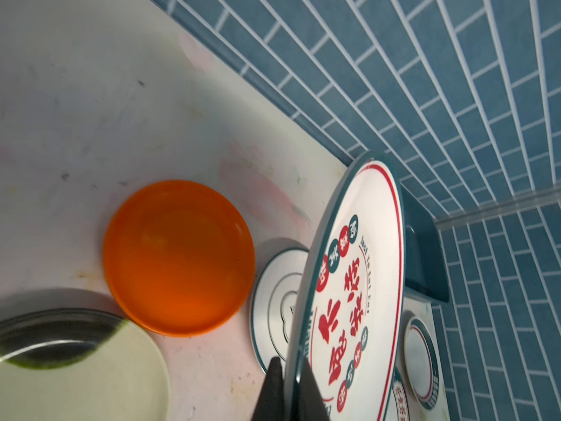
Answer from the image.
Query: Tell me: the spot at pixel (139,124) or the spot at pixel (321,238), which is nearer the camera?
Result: the spot at pixel (321,238)
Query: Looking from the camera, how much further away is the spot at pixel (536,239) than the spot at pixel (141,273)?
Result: 15.9 inches
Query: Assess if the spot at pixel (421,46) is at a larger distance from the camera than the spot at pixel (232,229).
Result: yes
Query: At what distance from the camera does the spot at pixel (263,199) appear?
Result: 14.1 inches
